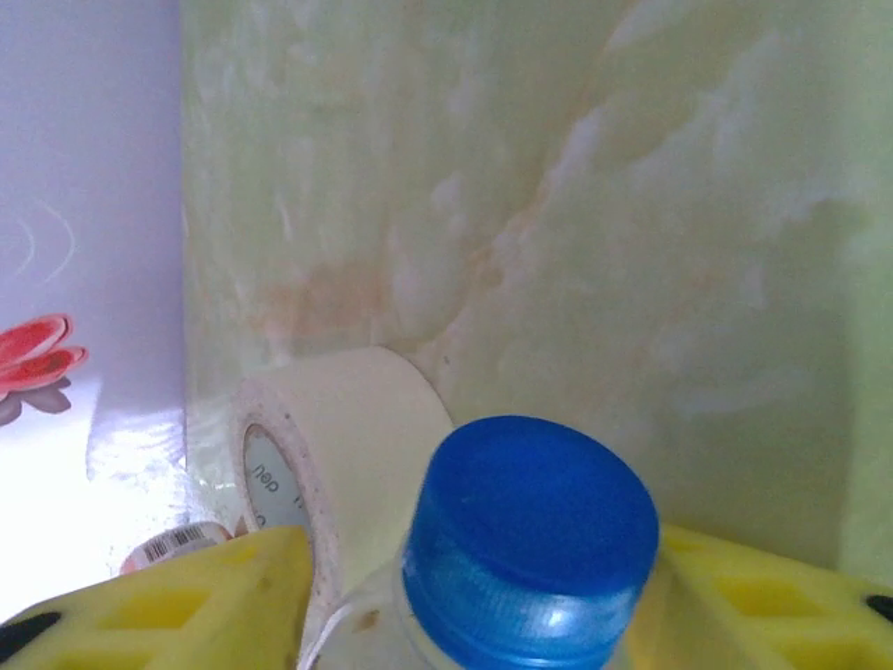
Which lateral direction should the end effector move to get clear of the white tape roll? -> right
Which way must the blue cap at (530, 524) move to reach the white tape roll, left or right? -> left
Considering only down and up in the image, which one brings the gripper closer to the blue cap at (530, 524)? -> up
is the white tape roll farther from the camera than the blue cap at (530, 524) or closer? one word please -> farther
